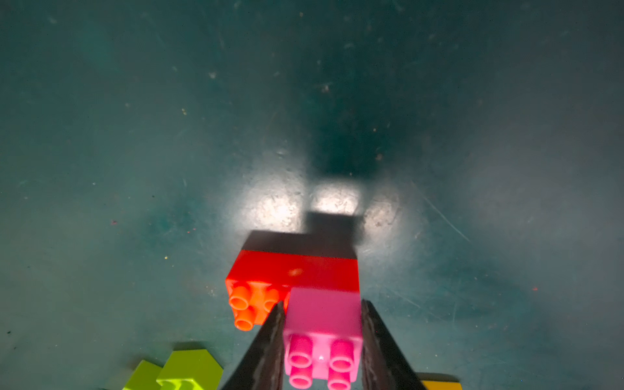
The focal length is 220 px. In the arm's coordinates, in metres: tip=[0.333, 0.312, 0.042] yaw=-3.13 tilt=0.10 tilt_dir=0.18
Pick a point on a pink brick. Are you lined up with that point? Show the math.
Pink brick: pixel (322, 324)
Where the gripper would land: (315, 316)
Offset right in the picture: about 0.003 m
Offset up in the picture: about 0.008 m, ignoring height (the point only appears below the landing spot because of the viewpoint)
Picture right, in the arm's axes = (cos(yaw), sin(yaw)) = (cos(-3.13), sin(-3.13)) = (-1.000, -0.012)
Picture up, in the arm's axes = (-sin(yaw), cos(yaw)) = (0.012, -1.000)
Move = offset right * picture right + offset up * picture up = 0.003 * (-1.000, -0.012) + 0.008 * (0.012, -1.000) = (-0.003, -0.008) m
Target = tip + move = (0.333, 0.312) + (-0.003, -0.008) = (0.330, 0.304) m
Length of the move = sqrt((-0.003)^2 + (-0.008)^2) = 0.009 m
Lined up (within 0.02 m)? 0.009 < 0.02, so yes
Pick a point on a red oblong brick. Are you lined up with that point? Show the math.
Red oblong brick: pixel (290, 269)
Where the gripper would land: (315, 316)
Offset right in the picture: about -0.015 m
Offset up in the picture: about 0.006 m
Picture right, in the arm's axes = (cos(yaw), sin(yaw)) = (cos(-3.13), sin(-3.13)) = (-1.000, -0.012)
Picture up, in the arm's axes = (-sin(yaw), cos(yaw)) = (0.012, -1.000)
Move = offset right * picture right + offset up * picture up = -0.015 * (-1.000, -0.012) + 0.006 * (0.012, -1.000) = (0.015, -0.006) m
Target = tip + move = (0.333, 0.312) + (0.015, -0.006) = (0.348, 0.306) m
Length of the move = sqrt(0.015^2 + (-0.006)^2) = 0.016 m
Lined up (within 0.02 m)? 0.016 < 0.02, so yes
